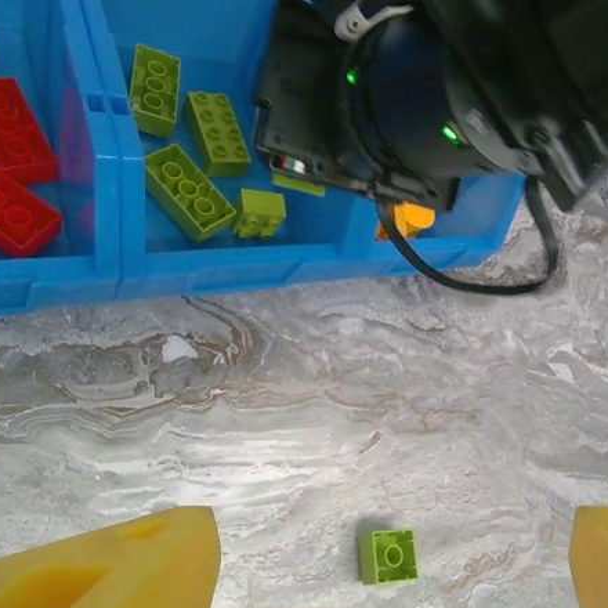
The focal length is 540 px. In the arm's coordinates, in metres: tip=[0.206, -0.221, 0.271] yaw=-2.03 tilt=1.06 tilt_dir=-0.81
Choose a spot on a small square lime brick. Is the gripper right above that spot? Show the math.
Small square lime brick: at (390, 556)
Going straight down, the gripper lands at: (144, 600)
Gap right in the picture ≈ 0.144 m
Gap up in the picture ≈ 0.031 m
Picture right, in the arm's axes = (cos(yaw), sin(yaw)) = (cos(-2.03), sin(-2.03)) = (-0.443, -0.896)
Picture up, in the arm's axes = (-sin(yaw), cos(yaw)) = (0.896, -0.443)
Move = gap right × picture right + gap up × picture up = 0.144 × (-0.443, -0.896) + 0.031 × (0.896, -0.443) = (-0.036, -0.143) m
Target = tip + move = (0.206, -0.221) + (-0.036, -0.143) = (0.170, -0.364) m
Length of the move = √((-0.036)² + (-0.143)²) = 0.147 m
Lined up (within 0.02 m)? 0.147 ≥ 0.02, so no
